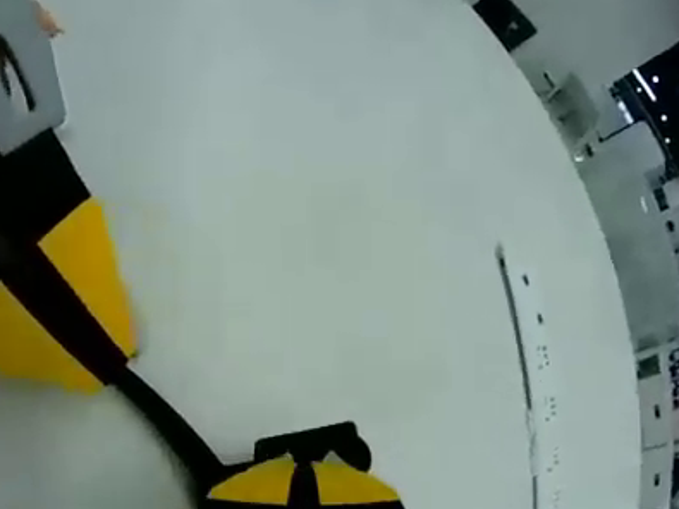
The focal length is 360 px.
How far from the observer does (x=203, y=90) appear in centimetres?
15.7

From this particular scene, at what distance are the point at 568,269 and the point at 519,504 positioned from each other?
0.939ft

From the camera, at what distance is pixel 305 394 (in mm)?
129

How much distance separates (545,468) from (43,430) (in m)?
0.312

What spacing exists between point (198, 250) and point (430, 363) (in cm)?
12.4

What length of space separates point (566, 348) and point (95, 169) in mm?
387

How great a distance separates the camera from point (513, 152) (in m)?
0.394

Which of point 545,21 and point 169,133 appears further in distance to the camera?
point 545,21

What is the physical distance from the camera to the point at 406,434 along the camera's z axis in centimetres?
15.0

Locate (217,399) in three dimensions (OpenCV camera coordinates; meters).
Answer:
(-0.040, 0.049, 0.110)

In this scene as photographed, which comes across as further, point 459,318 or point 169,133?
point 459,318

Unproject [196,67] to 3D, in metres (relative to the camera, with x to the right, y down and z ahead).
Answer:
(-0.071, -0.099, 0.160)

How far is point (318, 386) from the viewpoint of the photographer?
0.134 meters

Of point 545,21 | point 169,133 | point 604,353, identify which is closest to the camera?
point 169,133

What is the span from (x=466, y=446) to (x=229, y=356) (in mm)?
140

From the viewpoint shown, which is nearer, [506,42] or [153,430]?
[153,430]

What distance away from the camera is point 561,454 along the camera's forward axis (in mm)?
235

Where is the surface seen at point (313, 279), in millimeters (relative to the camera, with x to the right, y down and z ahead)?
(-11, 11, 152)

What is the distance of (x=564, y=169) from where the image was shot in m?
0.598

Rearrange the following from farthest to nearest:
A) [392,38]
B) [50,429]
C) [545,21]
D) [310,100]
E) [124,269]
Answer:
[545,21], [392,38], [310,100], [124,269], [50,429]

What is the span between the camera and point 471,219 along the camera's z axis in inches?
10.10

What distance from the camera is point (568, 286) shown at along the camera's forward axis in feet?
1.167

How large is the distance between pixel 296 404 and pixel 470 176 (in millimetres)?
235
